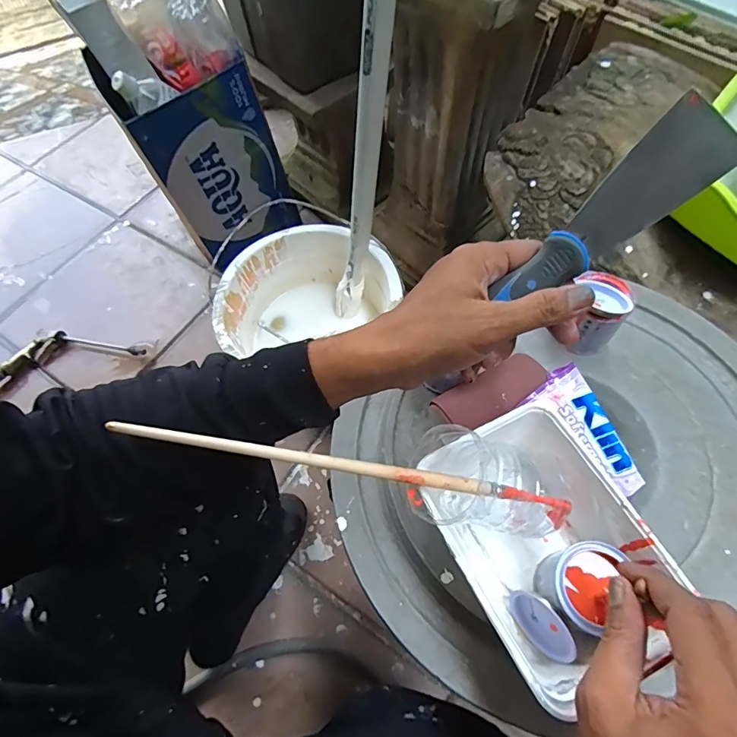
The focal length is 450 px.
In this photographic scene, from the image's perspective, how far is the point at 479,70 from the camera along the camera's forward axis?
61.7 cm

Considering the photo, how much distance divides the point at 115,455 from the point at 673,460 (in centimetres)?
44.0

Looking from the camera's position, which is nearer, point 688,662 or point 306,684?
point 688,662

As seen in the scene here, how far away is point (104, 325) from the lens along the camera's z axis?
3.329ft

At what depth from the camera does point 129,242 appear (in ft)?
3.718

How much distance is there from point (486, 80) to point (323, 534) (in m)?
0.752

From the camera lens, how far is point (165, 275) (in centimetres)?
106.7

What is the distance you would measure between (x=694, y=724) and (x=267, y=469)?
1.014 ft

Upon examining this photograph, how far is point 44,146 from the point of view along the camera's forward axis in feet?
4.329

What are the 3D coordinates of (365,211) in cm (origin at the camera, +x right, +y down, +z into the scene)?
(-0.4, -22.7, 64.7)

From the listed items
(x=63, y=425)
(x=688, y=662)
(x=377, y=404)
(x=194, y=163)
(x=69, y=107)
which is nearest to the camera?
(x=688, y=662)

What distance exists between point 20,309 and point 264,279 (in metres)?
0.672

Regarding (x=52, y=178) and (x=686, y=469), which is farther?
(x=52, y=178)

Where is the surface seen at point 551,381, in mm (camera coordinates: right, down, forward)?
(154, 11, 375)

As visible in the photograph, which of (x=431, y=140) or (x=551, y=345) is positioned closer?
(x=551, y=345)

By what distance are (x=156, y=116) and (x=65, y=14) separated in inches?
10.08

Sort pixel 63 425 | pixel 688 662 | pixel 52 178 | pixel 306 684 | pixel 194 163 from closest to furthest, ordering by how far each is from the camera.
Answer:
pixel 688 662 < pixel 63 425 < pixel 306 684 < pixel 194 163 < pixel 52 178

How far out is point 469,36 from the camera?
559mm

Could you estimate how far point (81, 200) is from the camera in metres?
1.187

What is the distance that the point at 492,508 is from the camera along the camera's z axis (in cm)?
37.0

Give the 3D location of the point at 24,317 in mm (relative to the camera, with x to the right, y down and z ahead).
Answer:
(-783, -117, 1019)

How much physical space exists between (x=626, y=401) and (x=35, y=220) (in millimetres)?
1453

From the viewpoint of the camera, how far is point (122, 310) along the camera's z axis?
103.4 cm
